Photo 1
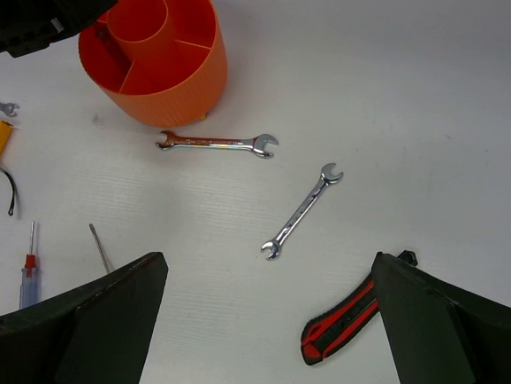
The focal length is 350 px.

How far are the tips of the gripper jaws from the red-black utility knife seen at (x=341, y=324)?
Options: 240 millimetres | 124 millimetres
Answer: 240 millimetres
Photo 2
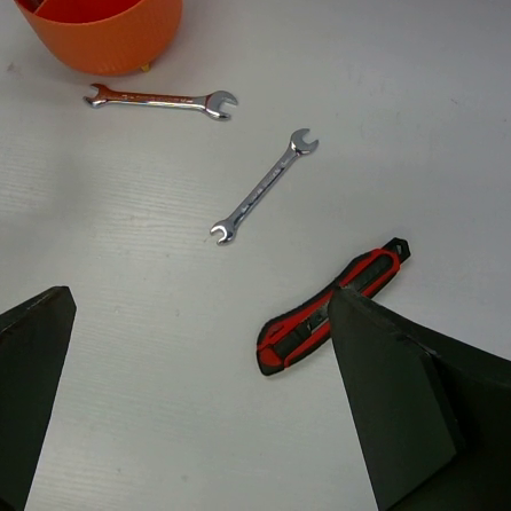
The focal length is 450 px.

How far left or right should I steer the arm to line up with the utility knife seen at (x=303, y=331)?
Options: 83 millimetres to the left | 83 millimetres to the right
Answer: 83 millimetres to the right
